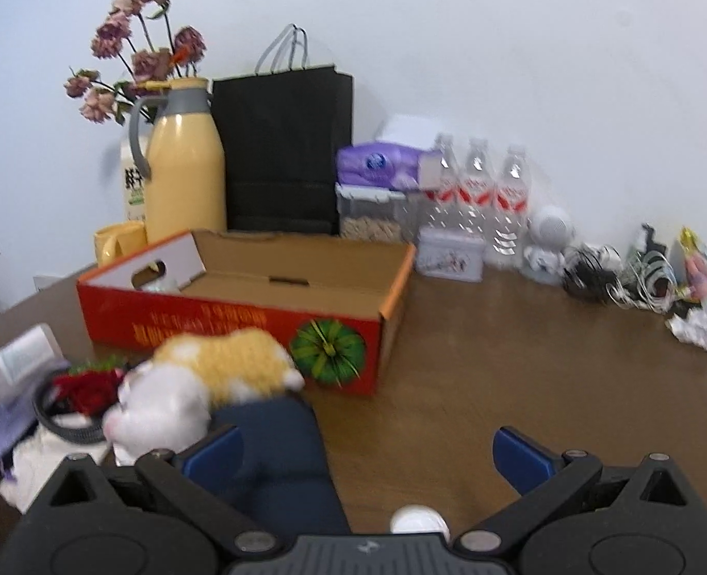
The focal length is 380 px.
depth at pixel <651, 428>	10 in.
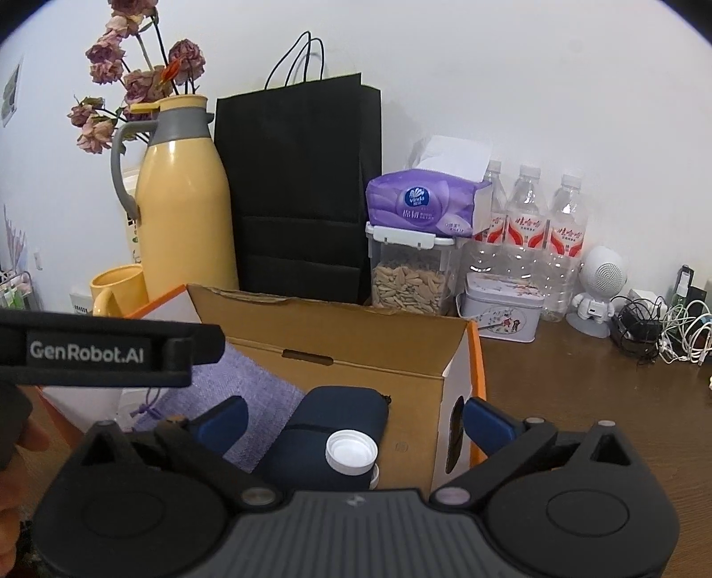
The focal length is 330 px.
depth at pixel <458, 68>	15 in.
